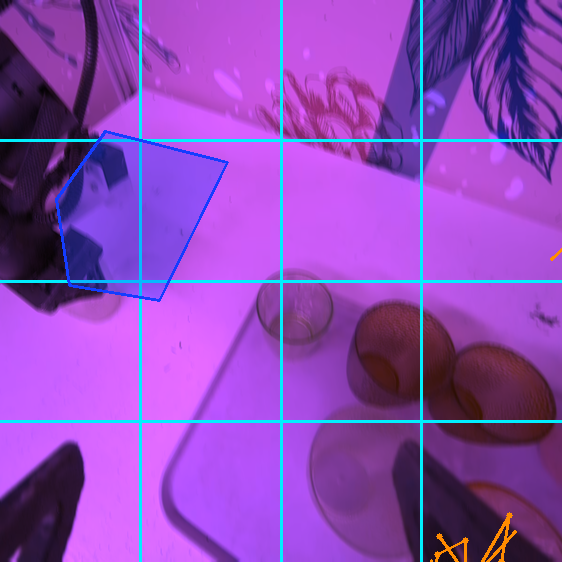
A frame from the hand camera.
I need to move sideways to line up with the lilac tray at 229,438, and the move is 7 mm left.
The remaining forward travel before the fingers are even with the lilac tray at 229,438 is 157 mm.
